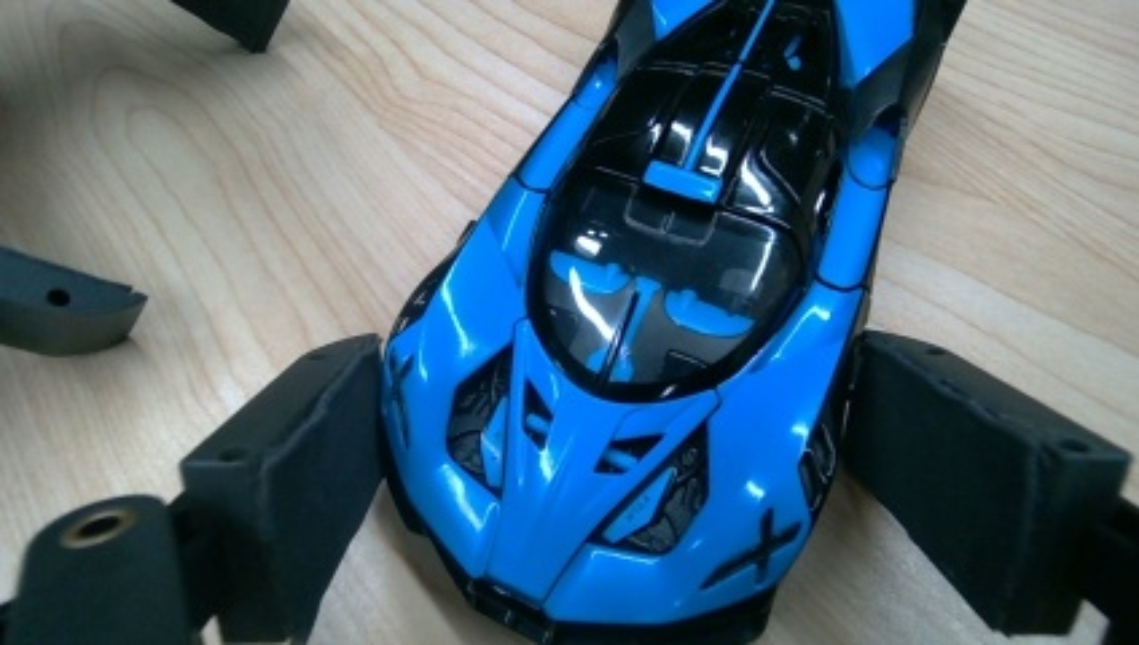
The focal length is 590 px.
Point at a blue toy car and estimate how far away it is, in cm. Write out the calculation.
Position in the image: (627, 329)
Edges: (462, 241), (851, 348)
Size in pixels = sqrt((851 - 462)**2 + (348 - 241)**2) = 403 px
Real size ~ 5.5 cm
Depth = focal length * real size / size in pixels = 590 * 5.5 / 403 = 8.1 cm
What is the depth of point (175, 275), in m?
0.126
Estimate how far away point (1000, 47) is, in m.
0.153
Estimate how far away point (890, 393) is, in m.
0.077
